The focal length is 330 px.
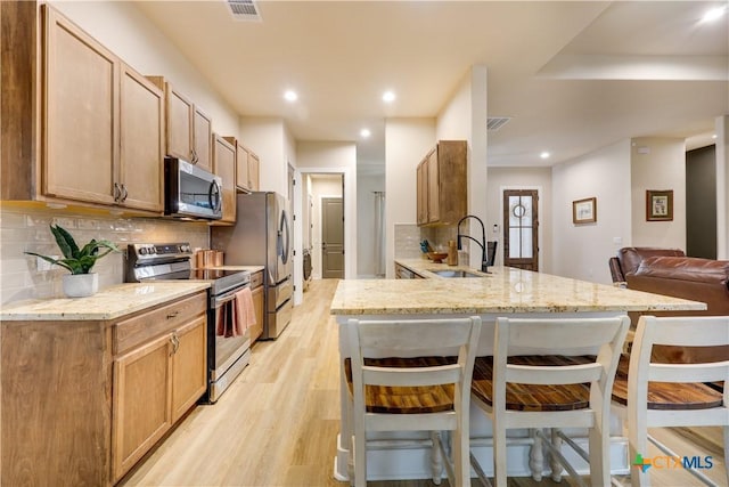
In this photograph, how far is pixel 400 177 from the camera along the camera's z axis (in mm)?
4777

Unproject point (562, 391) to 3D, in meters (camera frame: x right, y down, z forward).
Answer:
(0.76, 0.57, 1.28)

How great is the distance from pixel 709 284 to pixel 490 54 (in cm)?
247

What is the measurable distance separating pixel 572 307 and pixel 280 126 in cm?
437

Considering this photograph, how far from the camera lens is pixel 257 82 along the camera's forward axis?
145 inches

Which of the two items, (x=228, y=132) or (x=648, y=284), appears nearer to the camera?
(x=648, y=284)

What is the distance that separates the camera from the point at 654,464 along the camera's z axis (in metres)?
1.63

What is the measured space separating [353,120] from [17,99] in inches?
151

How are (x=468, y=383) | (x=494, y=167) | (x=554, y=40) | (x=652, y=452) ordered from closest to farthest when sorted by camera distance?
(x=468, y=383) < (x=652, y=452) < (x=554, y=40) < (x=494, y=167)

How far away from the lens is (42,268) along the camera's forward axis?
1699 millimetres

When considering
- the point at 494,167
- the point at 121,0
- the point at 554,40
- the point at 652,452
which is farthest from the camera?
the point at 494,167

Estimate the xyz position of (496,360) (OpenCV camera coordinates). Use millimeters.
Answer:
(452, 403, 1138)

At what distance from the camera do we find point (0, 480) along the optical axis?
4.56 ft

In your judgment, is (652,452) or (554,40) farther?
(554,40)

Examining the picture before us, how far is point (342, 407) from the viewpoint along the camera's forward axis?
1.59m

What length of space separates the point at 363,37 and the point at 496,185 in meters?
6.04

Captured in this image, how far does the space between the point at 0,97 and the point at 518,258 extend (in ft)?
27.9

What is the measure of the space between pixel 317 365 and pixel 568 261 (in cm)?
662

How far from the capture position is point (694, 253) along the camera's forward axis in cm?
660

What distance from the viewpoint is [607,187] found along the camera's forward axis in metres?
6.16

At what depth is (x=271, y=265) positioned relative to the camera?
3.66 m

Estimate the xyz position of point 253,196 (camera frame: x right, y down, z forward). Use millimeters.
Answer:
(-1221, -514, 3643)

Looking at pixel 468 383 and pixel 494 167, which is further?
pixel 494 167
